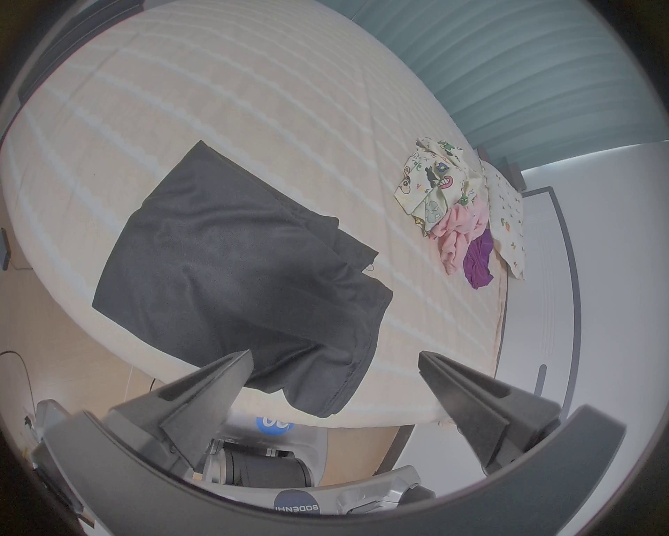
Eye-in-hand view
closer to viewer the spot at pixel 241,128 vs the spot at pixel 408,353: the spot at pixel 241,128
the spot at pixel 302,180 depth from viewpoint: 23.1cm
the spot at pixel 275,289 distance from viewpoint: 18.6cm
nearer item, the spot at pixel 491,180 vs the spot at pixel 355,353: the spot at pixel 355,353
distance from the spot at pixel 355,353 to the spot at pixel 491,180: 124.8cm
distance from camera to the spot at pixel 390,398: 28.0cm
